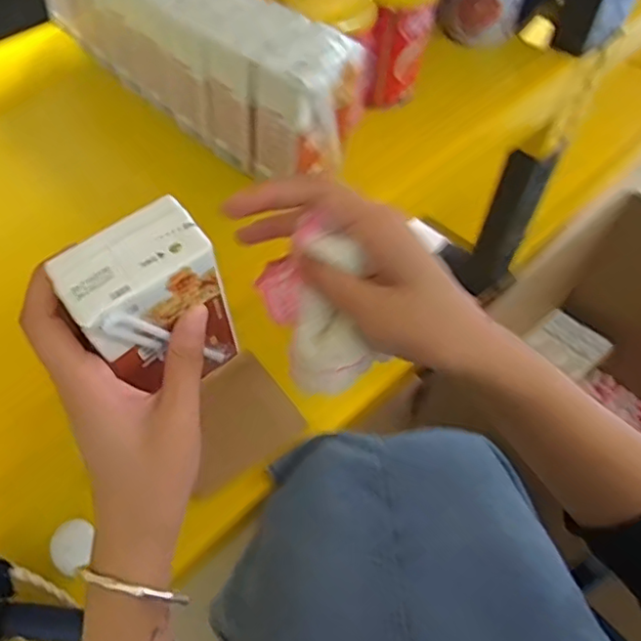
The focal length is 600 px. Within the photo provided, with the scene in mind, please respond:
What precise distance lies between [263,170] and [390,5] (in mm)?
155

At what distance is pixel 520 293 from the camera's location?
1217mm

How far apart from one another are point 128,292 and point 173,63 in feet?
0.84

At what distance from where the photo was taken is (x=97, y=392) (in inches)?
10.06

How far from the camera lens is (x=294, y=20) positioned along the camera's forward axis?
0.40 metres

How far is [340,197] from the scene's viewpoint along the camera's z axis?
285mm

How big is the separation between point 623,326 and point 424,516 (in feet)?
2.37

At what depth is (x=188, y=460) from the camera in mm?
275

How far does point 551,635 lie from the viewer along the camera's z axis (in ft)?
1.72

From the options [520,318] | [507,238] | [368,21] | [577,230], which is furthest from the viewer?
[520,318]

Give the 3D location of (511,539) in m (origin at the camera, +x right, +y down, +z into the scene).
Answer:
(0.175, 0.202, 0.591)

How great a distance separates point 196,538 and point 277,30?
1.836 feet

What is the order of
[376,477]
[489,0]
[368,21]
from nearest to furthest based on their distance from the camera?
[368,21] < [489,0] < [376,477]

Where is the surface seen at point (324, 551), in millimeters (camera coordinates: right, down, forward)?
(2, 212, 573)

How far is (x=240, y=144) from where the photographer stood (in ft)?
1.42

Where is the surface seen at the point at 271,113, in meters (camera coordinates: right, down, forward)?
(-0.034, -0.140, 0.393)

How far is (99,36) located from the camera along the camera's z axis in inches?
19.49

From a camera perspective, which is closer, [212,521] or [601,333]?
[212,521]

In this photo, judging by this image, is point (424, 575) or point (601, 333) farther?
point (601, 333)

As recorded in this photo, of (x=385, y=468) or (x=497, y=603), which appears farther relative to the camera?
(x=385, y=468)

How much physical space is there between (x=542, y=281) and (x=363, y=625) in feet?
2.72

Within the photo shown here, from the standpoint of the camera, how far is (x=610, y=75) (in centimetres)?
130.4

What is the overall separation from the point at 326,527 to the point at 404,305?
1.201 feet
